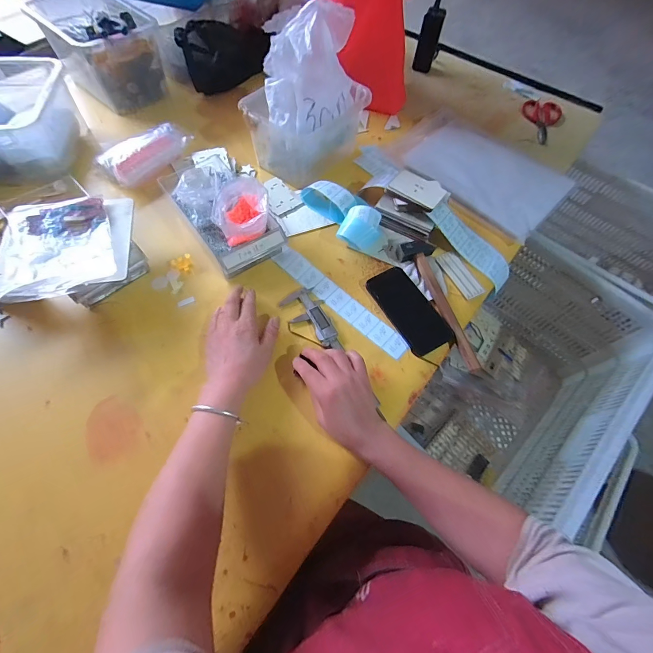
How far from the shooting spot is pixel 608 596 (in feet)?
0.825

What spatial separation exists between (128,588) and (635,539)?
1552 millimetres

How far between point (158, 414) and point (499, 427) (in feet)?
2.815

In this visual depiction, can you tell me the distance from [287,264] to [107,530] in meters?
0.453

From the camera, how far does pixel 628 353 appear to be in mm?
772

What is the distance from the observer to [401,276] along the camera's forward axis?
0.582m

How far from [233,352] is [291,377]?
0.311 feet

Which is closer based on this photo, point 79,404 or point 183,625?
point 183,625

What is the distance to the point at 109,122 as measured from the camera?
77.6 centimetres

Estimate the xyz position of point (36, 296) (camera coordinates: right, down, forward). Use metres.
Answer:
(-0.386, -0.040, 0.424)

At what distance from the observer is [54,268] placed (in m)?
0.462

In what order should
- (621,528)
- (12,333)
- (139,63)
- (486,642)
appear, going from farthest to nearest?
(621,528)
(139,63)
(12,333)
(486,642)

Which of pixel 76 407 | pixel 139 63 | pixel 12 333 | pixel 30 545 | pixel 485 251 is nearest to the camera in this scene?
pixel 30 545

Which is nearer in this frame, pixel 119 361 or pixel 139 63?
pixel 119 361

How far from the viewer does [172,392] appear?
46.3cm

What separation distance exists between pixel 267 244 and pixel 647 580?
158.4cm

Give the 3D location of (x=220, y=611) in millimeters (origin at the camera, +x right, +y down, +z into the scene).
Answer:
(-118, 318, 355)

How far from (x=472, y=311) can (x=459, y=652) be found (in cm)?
47.4

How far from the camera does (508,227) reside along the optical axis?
656mm

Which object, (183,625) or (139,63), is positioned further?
(139,63)

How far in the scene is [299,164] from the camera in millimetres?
639

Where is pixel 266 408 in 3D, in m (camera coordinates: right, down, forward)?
(-0.088, 0.120, 0.464)

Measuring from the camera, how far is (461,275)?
0.598m
